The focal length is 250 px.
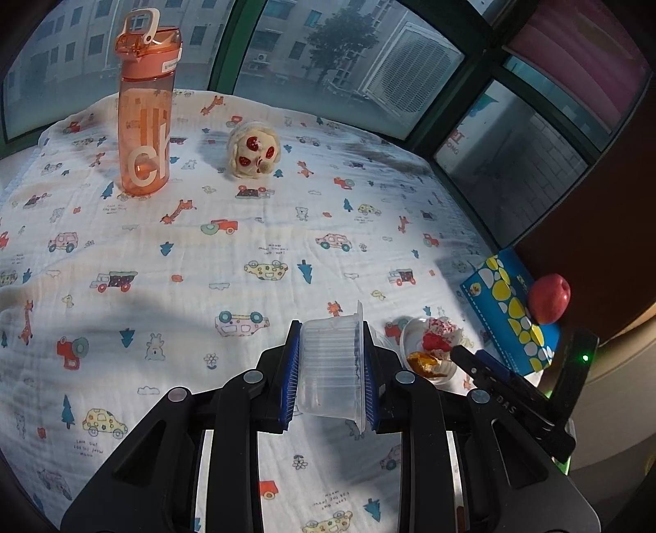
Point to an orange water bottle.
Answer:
(143, 122)

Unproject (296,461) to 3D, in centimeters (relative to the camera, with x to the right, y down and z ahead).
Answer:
(-3.0, 17.5, 17.4)

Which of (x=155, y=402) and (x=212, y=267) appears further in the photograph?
(x=212, y=267)

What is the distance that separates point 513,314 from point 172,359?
18.21 inches

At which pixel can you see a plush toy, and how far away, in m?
[254,150], 0.307 m

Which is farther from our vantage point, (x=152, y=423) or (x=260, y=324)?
(x=260, y=324)

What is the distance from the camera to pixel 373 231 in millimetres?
403

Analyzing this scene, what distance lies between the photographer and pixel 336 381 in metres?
0.100

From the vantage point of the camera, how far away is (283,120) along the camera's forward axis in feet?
1.558

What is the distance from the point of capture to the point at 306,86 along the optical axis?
18.41 inches

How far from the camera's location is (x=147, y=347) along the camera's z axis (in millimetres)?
176

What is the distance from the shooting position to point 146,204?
25.3 cm

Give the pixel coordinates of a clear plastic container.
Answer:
(330, 368)

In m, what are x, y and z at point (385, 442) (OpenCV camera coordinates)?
(0.058, 0.187, 0.214)

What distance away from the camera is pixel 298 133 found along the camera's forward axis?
0.496 m

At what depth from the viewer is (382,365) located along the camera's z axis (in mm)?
86

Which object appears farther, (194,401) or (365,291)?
(365,291)

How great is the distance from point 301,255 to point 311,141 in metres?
0.318

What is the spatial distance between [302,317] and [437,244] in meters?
0.330

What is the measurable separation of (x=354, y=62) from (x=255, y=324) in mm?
579
